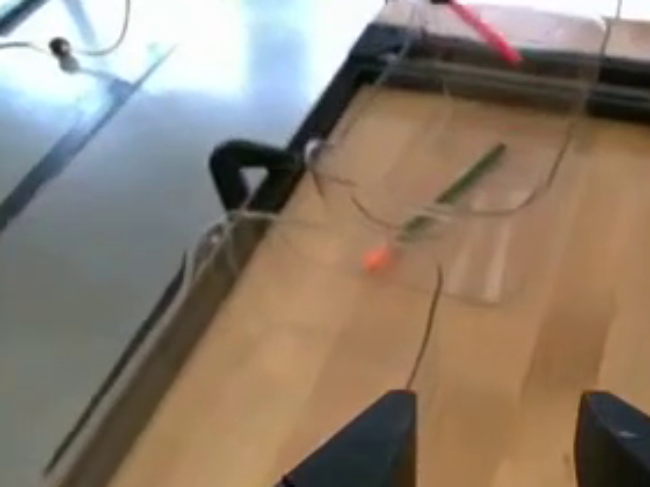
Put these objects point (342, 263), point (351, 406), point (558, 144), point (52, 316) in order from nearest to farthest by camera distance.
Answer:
point (351, 406) < point (342, 263) < point (558, 144) < point (52, 316)

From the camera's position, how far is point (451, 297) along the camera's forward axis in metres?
0.567

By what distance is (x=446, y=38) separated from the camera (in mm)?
778

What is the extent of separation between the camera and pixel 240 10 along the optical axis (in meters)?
2.743

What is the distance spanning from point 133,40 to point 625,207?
2378mm

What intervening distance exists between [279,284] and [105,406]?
0.158m

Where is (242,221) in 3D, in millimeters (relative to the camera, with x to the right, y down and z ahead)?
(-66, -17, 647)

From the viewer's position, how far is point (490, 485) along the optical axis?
0.457 m

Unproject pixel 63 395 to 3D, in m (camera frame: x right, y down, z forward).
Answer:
(-0.559, 0.333, 1.700)

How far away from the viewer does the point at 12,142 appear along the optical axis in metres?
2.405

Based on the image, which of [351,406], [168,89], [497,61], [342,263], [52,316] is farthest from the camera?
[168,89]

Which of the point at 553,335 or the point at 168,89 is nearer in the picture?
the point at 553,335

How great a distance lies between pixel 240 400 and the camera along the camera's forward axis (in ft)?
1.764

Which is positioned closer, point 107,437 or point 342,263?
point 107,437

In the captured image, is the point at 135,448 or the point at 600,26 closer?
the point at 135,448

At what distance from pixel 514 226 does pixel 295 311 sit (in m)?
0.190

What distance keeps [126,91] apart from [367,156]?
1.956 m

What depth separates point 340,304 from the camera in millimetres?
583

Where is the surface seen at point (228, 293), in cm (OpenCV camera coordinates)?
(-7.4, 4.0, 61.0)

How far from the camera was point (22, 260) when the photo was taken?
6.668 feet

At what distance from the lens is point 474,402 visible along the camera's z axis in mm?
501

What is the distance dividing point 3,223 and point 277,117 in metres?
0.798

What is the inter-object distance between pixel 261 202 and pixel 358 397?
0.705 ft
